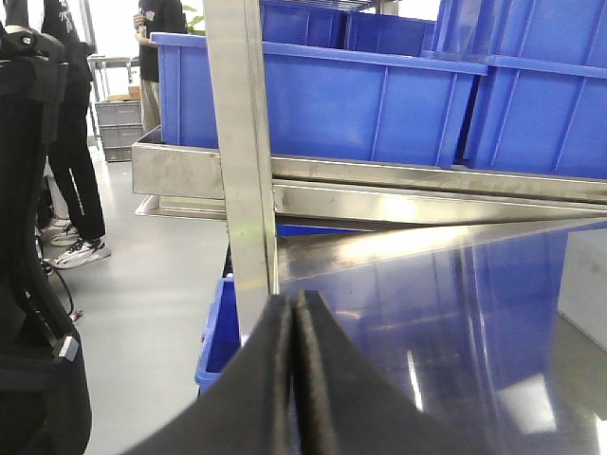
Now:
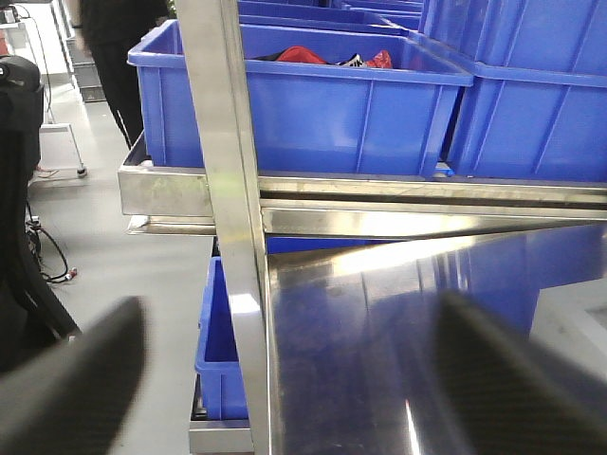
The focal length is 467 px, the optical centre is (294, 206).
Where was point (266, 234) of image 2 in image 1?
[277, 217]
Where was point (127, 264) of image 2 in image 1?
[133, 308]
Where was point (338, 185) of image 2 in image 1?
[351, 169]
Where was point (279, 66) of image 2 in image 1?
[294, 49]
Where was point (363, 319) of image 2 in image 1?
[377, 281]
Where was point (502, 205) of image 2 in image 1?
[522, 197]
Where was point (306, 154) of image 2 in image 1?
[320, 143]
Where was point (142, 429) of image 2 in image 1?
out of view
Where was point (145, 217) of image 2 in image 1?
[155, 198]
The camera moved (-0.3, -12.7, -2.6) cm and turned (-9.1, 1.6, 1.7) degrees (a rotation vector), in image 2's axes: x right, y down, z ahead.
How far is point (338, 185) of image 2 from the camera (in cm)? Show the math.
In image 1: (351, 169)
Lens distortion: small
With the camera's turn undone = (351, 169) rotated by (9.1, -1.6, -1.7) degrees = (337, 91)
Shift in y = 91 - 185 = -94 px
Pixels from centre = 91 - 206 = -115 px
Depth = (focal length * move down - pixels from centre * move ahead) / shift = (467 * (-12.7) - (-115) * (-2.6)) / (-94) = (-5930.9 - 299) / (-94) = -6229.9 / (-94) = 66.3 cm
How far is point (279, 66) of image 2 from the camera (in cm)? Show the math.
In image 1: (294, 49)
Lens distortion: small
With the camera's turn undone = (294, 49) rotated by (9.1, -1.6, -1.7) degrees = (274, -39)
Shift in y = -39 - 66 = -105 px
Pixels from centre = -39 - 206 = -245 px
Depth = (focal length * move down - pixels from centre * move ahead) / shift = (467 * (-12.7) - (-245) * (-2.6)) / (-105) = (-5930.9 - 637) / (-105) = -6567.9 / (-105) = 62.6 cm
